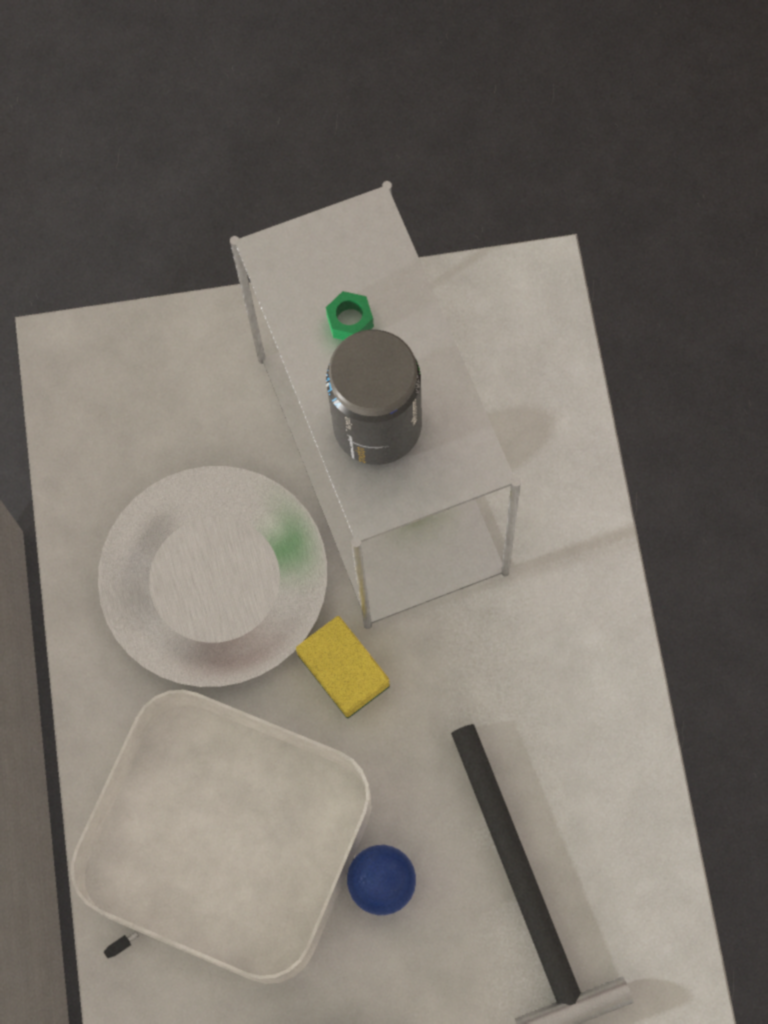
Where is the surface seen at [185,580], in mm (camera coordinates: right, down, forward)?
(-204, 71, 1934)

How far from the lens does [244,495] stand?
195.2 cm

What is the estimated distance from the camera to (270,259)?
1734 mm

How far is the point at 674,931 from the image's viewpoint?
5.955ft

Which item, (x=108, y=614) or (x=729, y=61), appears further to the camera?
(x=729, y=61)

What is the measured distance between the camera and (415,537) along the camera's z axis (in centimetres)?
194.0

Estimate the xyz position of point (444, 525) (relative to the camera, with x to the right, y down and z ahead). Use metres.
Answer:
(0.063, 0.014, 1.943)

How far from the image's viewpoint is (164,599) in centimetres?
192.9

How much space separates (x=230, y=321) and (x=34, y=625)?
82.9cm

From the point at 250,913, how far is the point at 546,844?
0.974 ft

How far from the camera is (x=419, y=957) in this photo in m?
1.814

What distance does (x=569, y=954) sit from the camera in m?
1.811

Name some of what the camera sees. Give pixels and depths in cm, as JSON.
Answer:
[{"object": "sponge", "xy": [343, 667], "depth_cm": 187.4}, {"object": "bin", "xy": [223, 836], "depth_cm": 185.3}]

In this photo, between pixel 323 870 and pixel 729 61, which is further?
pixel 729 61

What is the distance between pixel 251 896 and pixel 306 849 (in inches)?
2.75

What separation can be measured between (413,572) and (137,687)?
0.304 metres

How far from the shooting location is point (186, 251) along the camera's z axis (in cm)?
286.8

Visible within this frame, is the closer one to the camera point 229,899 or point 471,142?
point 229,899
